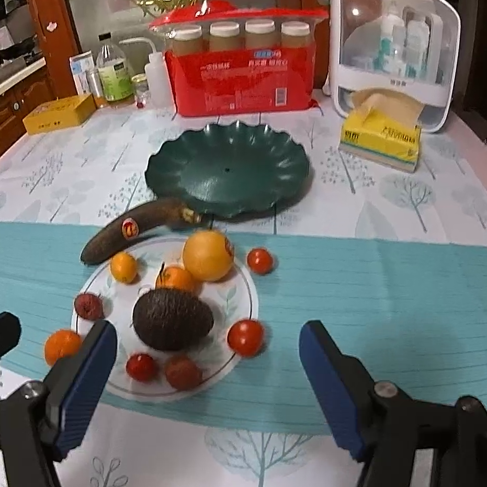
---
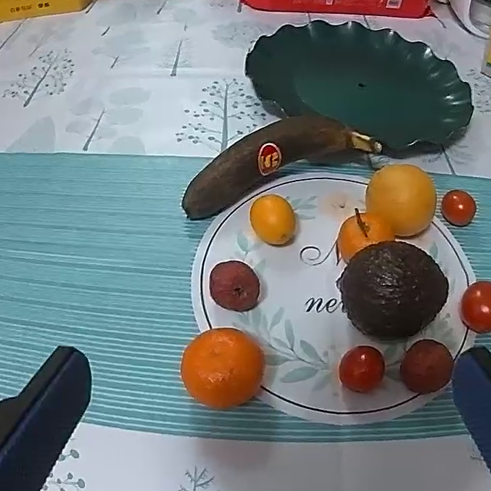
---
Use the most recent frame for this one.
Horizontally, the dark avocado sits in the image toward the right.
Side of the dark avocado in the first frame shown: left.
